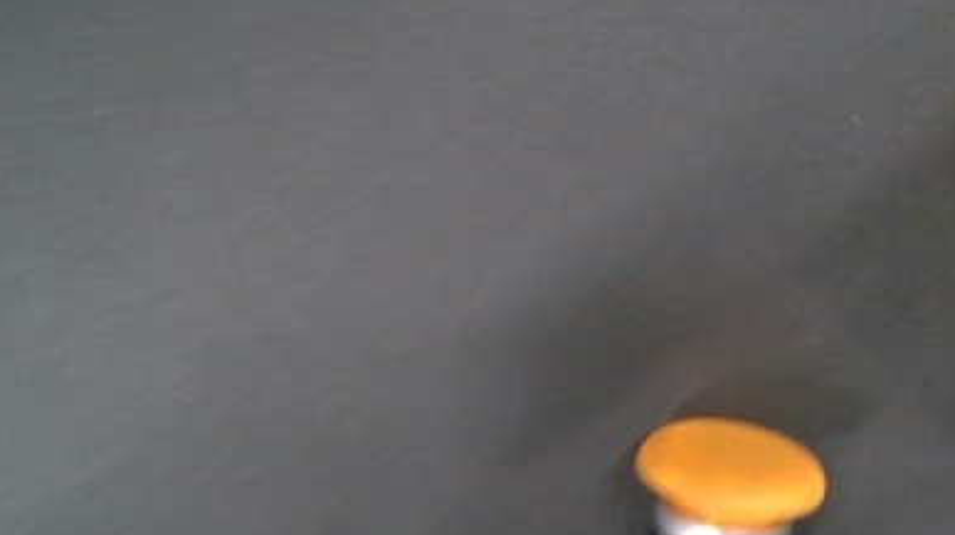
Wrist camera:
How far does the yellow button located at column 724, row 472 extend at its longest (centimetres)? No need to be exact. Number only. -> 4
So how far away from us is the yellow button located at column 724, row 472 in this picture (centimetres)? No need to be exact. Number only. -> 19
